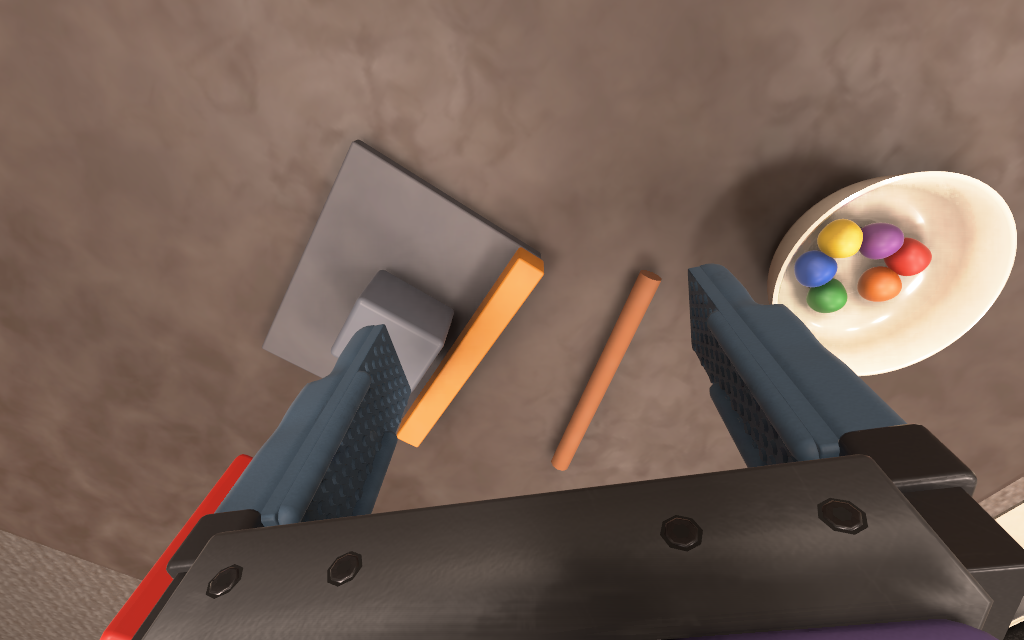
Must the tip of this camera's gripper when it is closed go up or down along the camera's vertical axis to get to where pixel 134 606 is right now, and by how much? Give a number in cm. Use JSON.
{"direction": "down", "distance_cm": 7.6}

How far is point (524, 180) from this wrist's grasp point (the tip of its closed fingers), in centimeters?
18.1

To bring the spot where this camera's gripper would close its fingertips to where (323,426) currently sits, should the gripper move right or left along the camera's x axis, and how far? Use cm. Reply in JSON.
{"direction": "left", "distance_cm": 5.2}

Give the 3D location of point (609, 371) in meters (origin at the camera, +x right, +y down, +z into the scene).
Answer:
(0.073, 0.039, 0.356)

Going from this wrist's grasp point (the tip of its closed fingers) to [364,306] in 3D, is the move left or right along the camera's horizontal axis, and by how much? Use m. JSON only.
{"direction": "left", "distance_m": 0.097}

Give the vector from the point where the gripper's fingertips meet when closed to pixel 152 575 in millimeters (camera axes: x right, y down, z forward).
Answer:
(-115, 71, -13)

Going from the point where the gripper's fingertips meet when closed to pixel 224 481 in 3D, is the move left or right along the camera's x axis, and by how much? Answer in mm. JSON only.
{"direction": "left", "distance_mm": 113}

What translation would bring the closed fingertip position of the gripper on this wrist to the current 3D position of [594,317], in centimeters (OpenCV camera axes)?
(5.3, -0.6, 19.9)

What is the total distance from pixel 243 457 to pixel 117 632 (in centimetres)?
6.4

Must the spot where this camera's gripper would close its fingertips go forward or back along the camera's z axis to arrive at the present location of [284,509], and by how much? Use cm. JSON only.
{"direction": "back", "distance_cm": 6.3}

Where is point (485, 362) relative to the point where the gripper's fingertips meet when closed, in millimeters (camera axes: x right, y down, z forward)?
(-29, 29, 222)

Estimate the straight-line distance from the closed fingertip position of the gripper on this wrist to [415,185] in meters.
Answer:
0.185

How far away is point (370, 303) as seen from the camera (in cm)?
28.7

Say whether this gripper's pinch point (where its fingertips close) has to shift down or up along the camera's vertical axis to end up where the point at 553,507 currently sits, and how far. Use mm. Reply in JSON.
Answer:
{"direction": "down", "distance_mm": 21}

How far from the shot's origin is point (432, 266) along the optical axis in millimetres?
325

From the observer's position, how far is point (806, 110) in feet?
0.920

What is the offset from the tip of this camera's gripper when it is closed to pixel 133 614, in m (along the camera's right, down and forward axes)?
(-0.114, 0.077, -0.022)

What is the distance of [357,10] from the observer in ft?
0.874

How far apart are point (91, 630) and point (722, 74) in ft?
9.652
